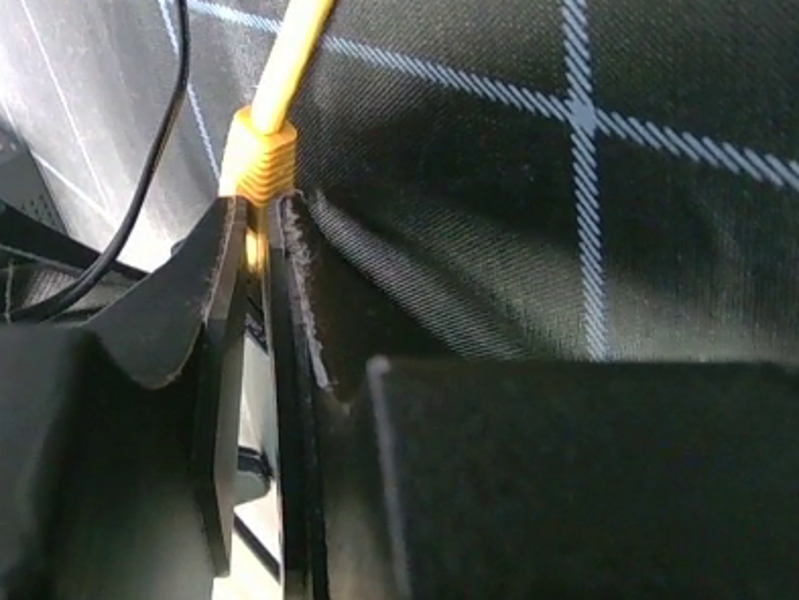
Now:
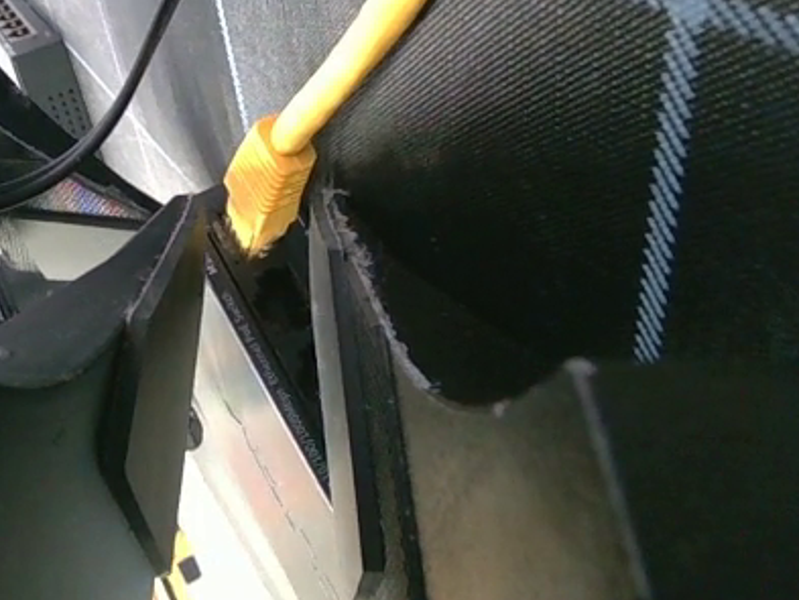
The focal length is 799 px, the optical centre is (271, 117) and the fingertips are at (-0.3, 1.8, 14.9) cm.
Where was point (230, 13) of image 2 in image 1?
[210, 124]
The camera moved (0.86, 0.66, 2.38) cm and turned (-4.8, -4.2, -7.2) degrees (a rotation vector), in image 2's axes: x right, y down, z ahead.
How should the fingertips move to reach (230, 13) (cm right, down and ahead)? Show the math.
In image 1: (210, 124)
Lens distortion: small
Corrected for the turn = (210, 124) rotated by (4.8, 4.2, 7.2) degrees = (272, 53)
Disparity in x = 272 - 230 = 42 px
Pixels from centre = 272 - 271 = 1 px
Depth = (focal length * move right - pixels from centre * move ahead) / disparity = (799 * 0.86 - 1 * 2.38) / 42 = (687.14 - 2.38) / 42 = 684.76 / 42 = 16.3 cm
Right of the camera = (x - centre x) * depth / focal length = (230 - 271) * 16.3 / 799 = -0.8 cm
Down from the camera = (y - centre y) * depth / focal length = (13 - 117) * 16.3 / 799 = -2.1 cm
From the fingertips = (right, down, depth) - fingertips = (-0.8, -2.1, 16.3) - (-0.3, 1.8, 14.9) = (-0.5, -3.9, 1.4) cm
Would the fingertips close on that exact spot? no
